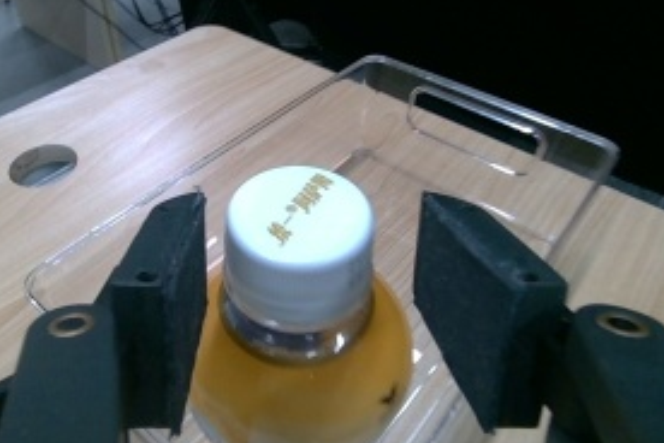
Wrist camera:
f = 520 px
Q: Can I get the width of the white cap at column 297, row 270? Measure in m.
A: My estimate is 0.025 m.
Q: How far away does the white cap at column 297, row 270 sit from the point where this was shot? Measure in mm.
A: 85 mm from the camera.
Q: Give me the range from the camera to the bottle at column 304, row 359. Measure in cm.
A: 9.4 cm, roughly.
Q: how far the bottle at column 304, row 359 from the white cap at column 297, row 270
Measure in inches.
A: It comes to 0.8 in.
